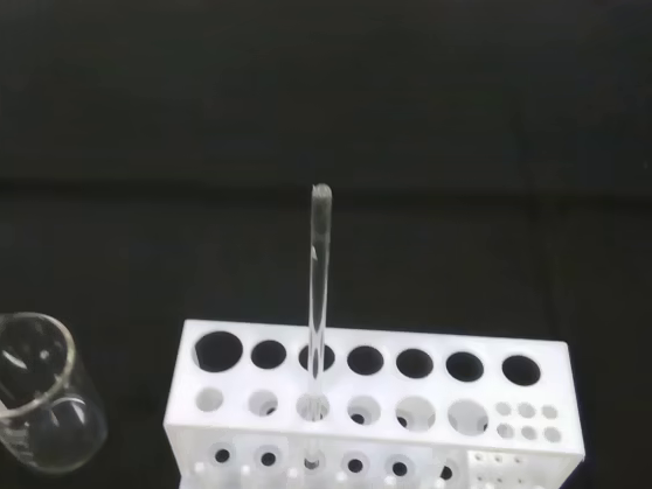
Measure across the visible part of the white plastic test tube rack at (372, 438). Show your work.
Physical size ≈ 22.5 cm
Edge pixels: (164, 426), (584, 452)
Apparent size = √((584 − 164)² + (452 − 426)²) = 421 px
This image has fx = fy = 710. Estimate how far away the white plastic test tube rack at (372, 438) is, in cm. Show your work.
Distance from the camera = focal length × physical size / apparent size = 710 × 22.5 / 421 = 37.9 cm
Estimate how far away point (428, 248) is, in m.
0.576
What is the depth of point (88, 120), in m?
0.677
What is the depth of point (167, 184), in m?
0.625
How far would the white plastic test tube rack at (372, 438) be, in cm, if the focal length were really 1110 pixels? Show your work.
Distance from the camera = focal length × physical size / apparent size = 1110 × 22.5 / 421 = 59.3 cm
